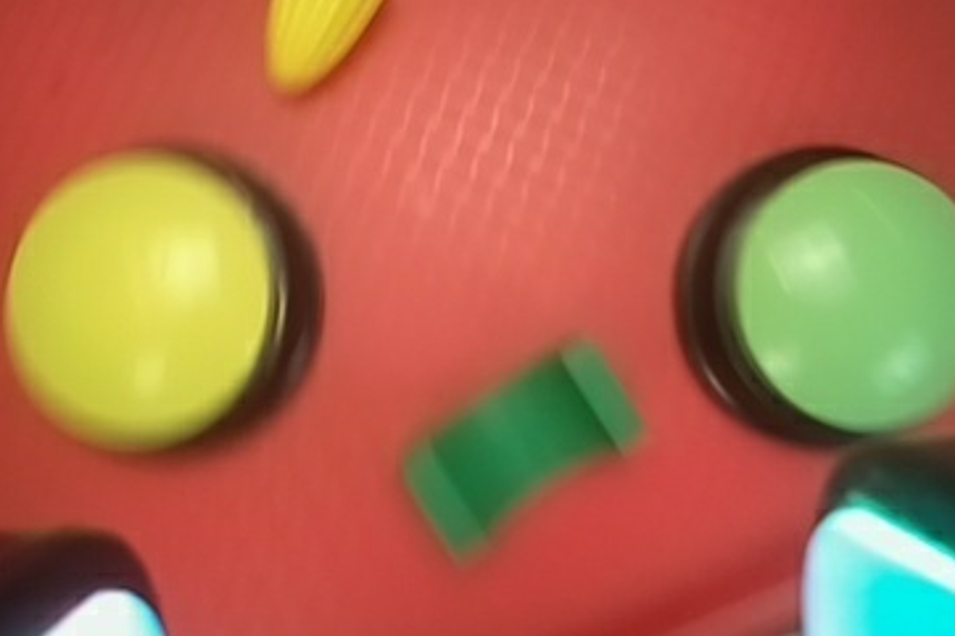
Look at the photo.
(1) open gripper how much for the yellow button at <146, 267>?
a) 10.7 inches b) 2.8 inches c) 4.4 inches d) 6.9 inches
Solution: b
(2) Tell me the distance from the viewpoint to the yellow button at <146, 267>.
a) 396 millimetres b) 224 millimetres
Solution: b
